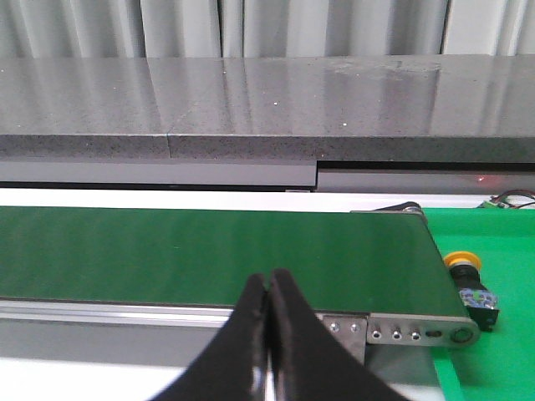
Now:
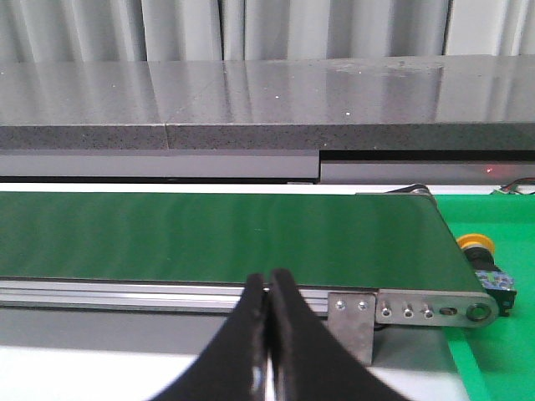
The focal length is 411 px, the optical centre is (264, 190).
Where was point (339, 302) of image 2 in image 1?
[333, 324]
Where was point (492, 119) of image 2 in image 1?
[485, 133]
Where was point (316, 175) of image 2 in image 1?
[313, 183]
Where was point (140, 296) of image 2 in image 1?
[148, 316]
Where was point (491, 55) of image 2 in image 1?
[488, 55]
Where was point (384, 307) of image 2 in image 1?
[375, 330]
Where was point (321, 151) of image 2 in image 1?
[318, 161]
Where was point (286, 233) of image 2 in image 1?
[284, 253]
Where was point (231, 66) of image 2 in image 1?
[231, 65]
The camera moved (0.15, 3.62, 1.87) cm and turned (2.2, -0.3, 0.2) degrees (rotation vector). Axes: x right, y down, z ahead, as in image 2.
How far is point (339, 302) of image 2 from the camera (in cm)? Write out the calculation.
Same point in image 1: (333, 324)
Lens distortion: small
Without the rotation = (333, 324) rotated by (-2.2, 0.3, -0.2) degrees = (337, 342)
Disparity in y = 342 - 302 = 40 px
Pixels from centre = 342 - 190 = 152 px
Depth = (focal length * move down - pixels from centre * move ahead) / disparity = (411 * 3.62 - 152 * 1.87) / 40 = (1487.82 - 284.24) / 40 = 1203.58 / 40 = 30.1 cm
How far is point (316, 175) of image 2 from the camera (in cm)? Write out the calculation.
Same point in image 1: (313, 183)
Lens distortion: small
Without the rotation = (313, 183) rotated by (-2.2, 0.3, -0.2) degrees = (315, 199)
Disparity in y = 199 - 175 = 24 px
Pixels from centre = 199 - 190 = 9 px
Depth = (focal length * move down - pixels from centre * move ahead) / disparity = (411 * 3.62 - 9 * 1.87) / 24 = (1487.82 - 16.83) / 24 = 1470.99 / 24 = 61.3 cm
